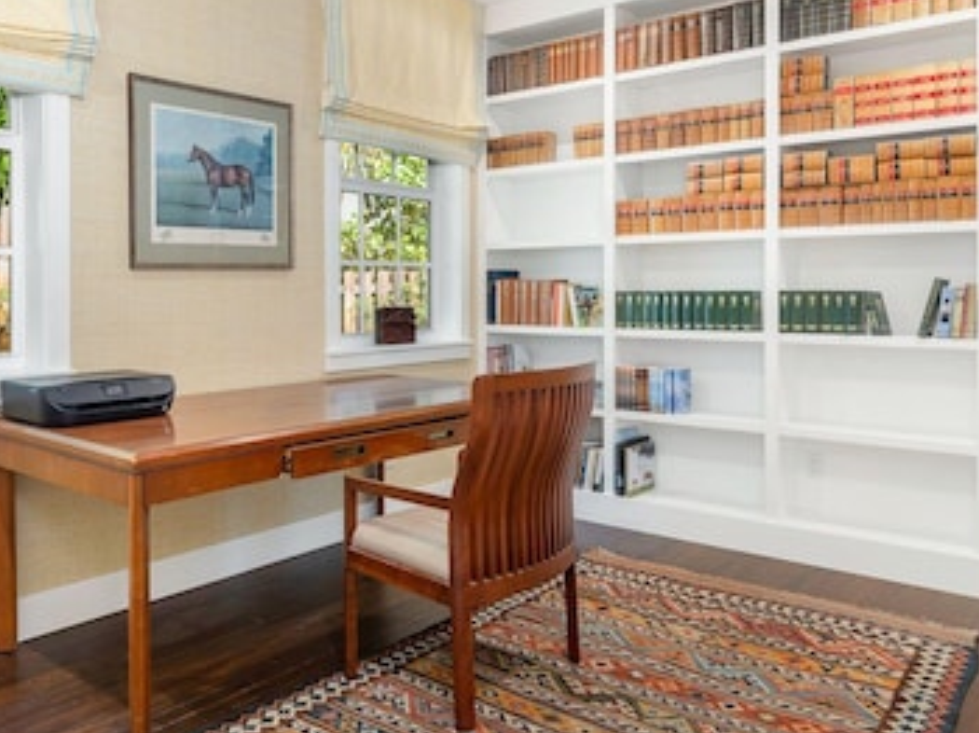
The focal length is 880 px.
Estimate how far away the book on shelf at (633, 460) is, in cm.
423.6
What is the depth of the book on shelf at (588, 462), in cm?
430.5
